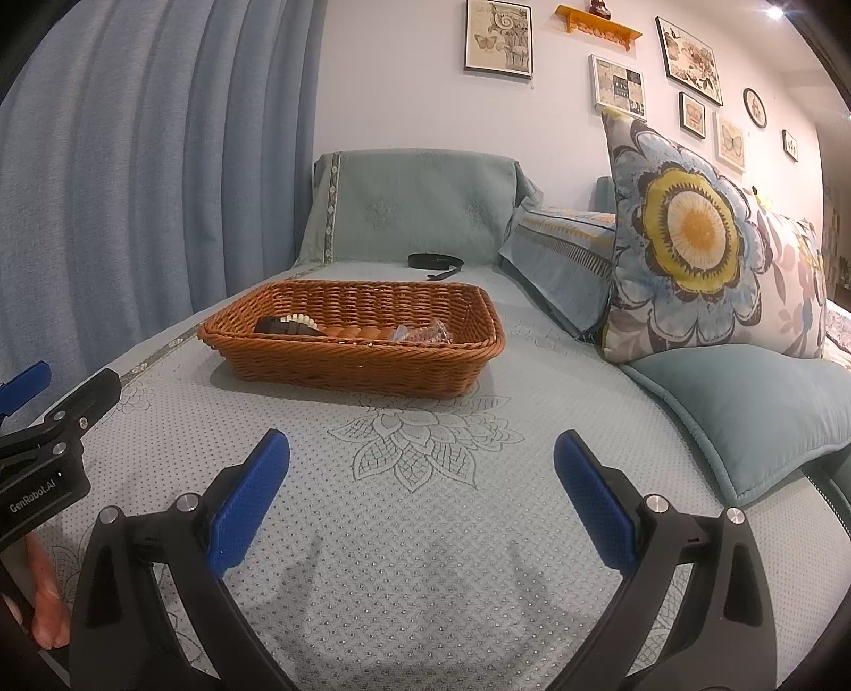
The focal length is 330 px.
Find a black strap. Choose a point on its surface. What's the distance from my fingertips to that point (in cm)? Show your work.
Where the fingertips would meet: pixel (427, 435), depth ≈ 12.9 cm
Black strap: pixel (424, 260), depth ≈ 104.8 cm
Ahead = object depth - fingertip depth = 104.8 - 12.9 = 91.9 cm
Right of the fingertips ≈ -0.2 cm
Down from the fingertips ≈ -31.5 cm
Total distance = √(ahead² + right² + down²) = √(91.9² + (-0.2)² + (-31.5)²) = 97.1 cm
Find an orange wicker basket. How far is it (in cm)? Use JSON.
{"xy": [359, 315], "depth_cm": 41.3}
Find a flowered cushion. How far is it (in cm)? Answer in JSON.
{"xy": [690, 269], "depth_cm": 30.9}
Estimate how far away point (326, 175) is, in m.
1.115
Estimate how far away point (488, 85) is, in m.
1.058
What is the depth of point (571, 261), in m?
0.584
